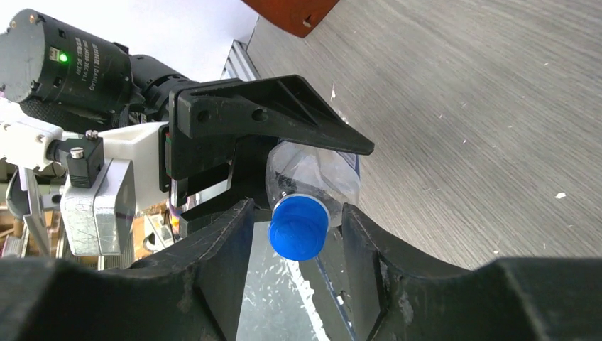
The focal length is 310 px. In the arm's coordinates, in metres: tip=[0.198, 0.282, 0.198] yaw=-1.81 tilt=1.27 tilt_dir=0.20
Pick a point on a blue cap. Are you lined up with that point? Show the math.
Blue cap: at (299, 223)
Where the gripper would land, going straight down: (314, 207)
Offset right in the picture ≈ -0.003 m
Offset up in the picture ≈ -0.008 m
Picture right, in the arm's axes = (cos(yaw), sin(yaw)) = (cos(-1.81), sin(-1.81)) = (-0.237, -0.972)
Picture up, in the arm's axes = (-sin(yaw), cos(yaw)) = (0.972, -0.237)
Move = offset right × picture right + offset up × picture up = -0.003 × (-0.237, -0.972) + (-0.008) × (0.972, -0.237) = (-0.007, 0.005) m
Goal = tip + move = (0.198, 0.282) + (-0.007, 0.005) = (0.191, 0.287) m
Length of the move = √((-0.007)² + 0.005²) = 0.009 m
Lined up (within 0.02 m)? 0.009 < 0.02, so yes
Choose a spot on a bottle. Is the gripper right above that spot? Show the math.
Bottle: at (312, 174)
Where the gripper would land, going straight down: (314, 207)
Offset right in the picture ≈ -0.019 m
Offset up in the picture ≈ 0.021 m
Picture right, in the arm's axes = (cos(yaw), sin(yaw)) = (cos(-1.81), sin(-1.81)) = (-0.237, -0.972)
Picture up, in the arm's axes = (-sin(yaw), cos(yaw)) = (0.972, -0.237)
Move = offset right × picture right + offset up × picture up = -0.019 × (-0.237, -0.972) + 0.021 × (0.972, -0.237) = (0.025, 0.013) m
Goal = tip + move = (0.198, 0.282) + (0.025, 0.013) = (0.223, 0.295) m
Length of the move = √(0.025² + 0.013²) = 0.028 m
Lined up (within 0.02 m)? 0.028 ≥ 0.02, so no
